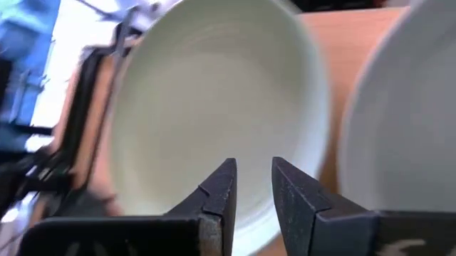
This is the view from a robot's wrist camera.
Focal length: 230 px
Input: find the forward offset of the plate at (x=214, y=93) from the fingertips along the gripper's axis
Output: Approx. 99 mm.
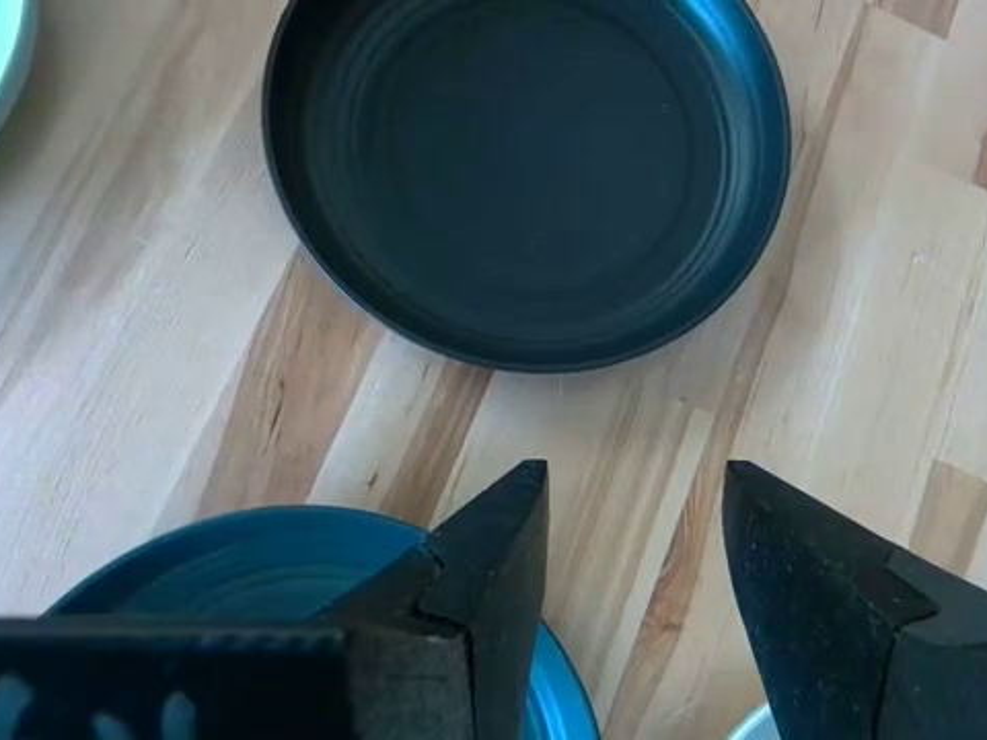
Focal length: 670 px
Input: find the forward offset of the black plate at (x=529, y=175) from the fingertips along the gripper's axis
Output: Approx. 180 mm.
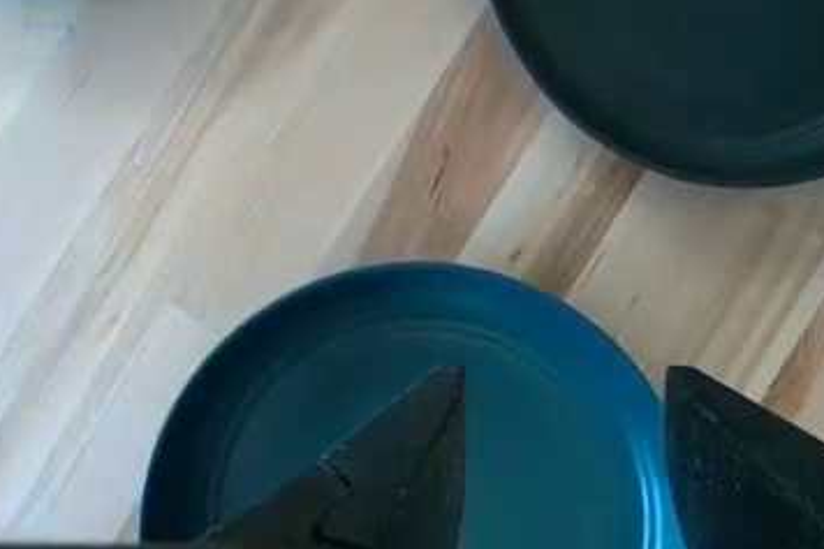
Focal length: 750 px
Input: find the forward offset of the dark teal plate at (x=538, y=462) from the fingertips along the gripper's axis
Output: Approx. 149 mm.
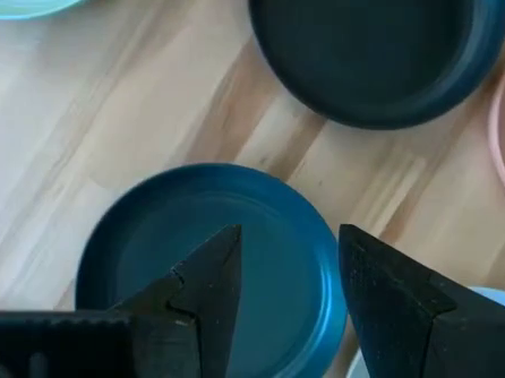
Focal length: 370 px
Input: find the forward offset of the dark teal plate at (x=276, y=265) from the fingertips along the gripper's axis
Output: Approx. 151 mm.
